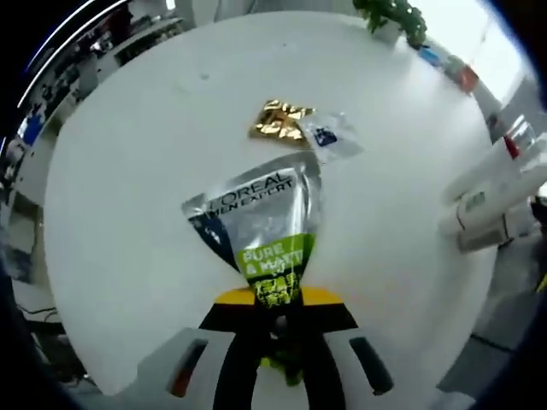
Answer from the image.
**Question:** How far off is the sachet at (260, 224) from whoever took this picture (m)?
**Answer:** around 0.109 m

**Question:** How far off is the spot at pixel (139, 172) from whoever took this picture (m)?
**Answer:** around 0.161 m

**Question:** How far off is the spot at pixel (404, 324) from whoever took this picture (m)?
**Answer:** around 0.113 m

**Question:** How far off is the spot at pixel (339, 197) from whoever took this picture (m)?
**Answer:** around 0.156 m

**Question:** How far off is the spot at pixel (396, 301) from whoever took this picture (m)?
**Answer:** around 0.123 m

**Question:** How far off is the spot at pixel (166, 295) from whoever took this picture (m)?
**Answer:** around 0.120 m

